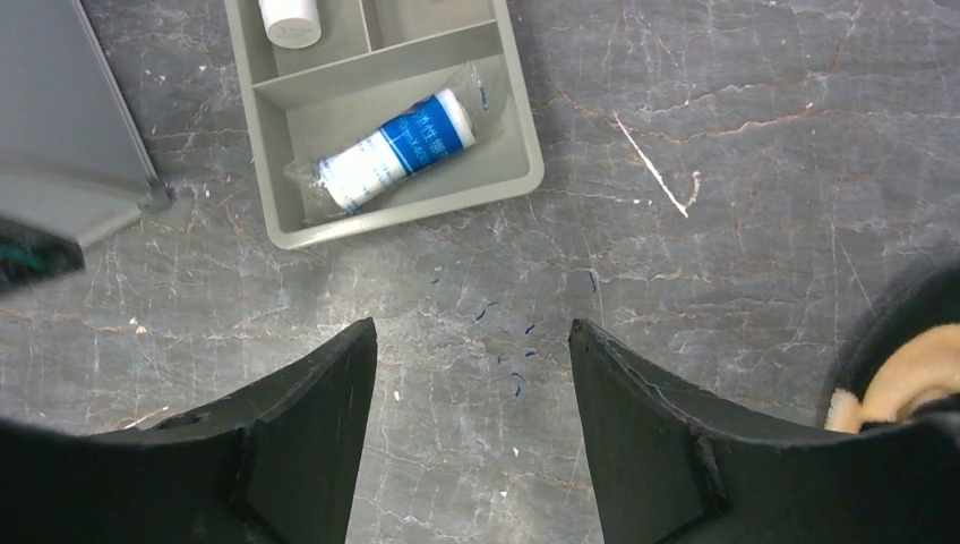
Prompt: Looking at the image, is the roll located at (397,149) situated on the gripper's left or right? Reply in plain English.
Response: Relative to the end effector, the roll located at (397,149) falls on the left.

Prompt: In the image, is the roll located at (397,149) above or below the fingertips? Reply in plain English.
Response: In the image, the roll located at (397,149) is above the fingertips.

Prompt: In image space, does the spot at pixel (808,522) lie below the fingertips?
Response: Yes.

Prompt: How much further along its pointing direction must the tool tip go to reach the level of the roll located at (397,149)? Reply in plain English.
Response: To be level with the roll located at (397,149), the gripper must still advance 12.2 centimeters.

